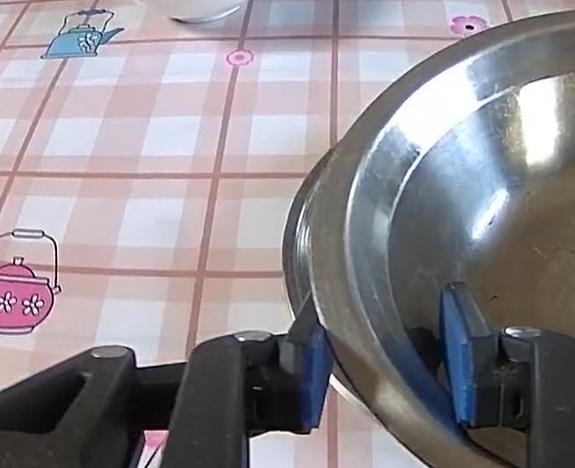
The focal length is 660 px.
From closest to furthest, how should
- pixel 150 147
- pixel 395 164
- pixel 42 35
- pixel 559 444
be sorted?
pixel 559 444 < pixel 395 164 < pixel 150 147 < pixel 42 35

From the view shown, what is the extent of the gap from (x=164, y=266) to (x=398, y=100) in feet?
0.674

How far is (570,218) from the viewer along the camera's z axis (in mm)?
182

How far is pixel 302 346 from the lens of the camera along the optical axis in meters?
0.119

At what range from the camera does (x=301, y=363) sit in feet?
0.375

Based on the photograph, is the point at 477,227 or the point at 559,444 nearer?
the point at 559,444

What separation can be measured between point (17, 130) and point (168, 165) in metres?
0.122

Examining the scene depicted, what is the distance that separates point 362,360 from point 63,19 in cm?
46.7

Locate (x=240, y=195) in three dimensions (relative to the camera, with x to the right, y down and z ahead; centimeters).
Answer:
(-2.7, -2.1, 37.1)

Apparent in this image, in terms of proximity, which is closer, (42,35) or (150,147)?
(150,147)

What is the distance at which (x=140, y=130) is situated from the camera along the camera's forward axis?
41.0 cm

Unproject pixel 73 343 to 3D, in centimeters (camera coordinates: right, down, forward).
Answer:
(-10.9, 5.7, 31.8)

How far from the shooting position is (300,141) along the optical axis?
0.392m

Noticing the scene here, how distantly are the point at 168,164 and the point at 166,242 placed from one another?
2.29 inches

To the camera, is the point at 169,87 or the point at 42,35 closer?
the point at 169,87

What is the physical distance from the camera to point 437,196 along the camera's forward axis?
0.175 metres

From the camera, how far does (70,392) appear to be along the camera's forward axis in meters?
0.088

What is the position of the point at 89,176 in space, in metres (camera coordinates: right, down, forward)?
(-0.121, -0.033, 0.388)

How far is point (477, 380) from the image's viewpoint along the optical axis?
4.11 inches

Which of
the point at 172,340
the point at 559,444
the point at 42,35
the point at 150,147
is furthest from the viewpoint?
the point at 42,35

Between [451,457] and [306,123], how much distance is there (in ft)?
1.008

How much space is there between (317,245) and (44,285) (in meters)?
0.240

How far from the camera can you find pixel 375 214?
159 mm
